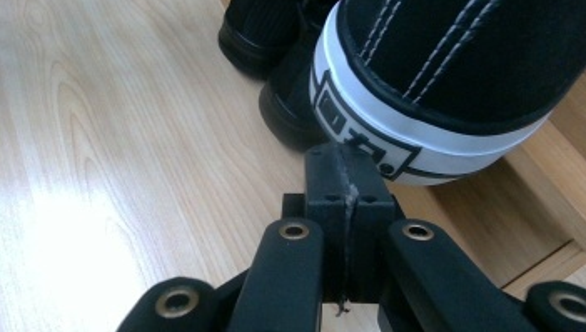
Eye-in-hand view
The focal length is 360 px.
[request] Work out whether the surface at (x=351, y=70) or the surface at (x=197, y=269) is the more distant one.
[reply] The surface at (x=197, y=269)
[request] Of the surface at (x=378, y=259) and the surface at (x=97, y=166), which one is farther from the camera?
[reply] The surface at (x=97, y=166)
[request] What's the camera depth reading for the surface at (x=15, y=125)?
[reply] 12.6 inches
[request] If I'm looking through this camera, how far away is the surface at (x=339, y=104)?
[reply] 5.3 inches
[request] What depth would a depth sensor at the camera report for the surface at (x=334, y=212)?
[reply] 3.3 inches
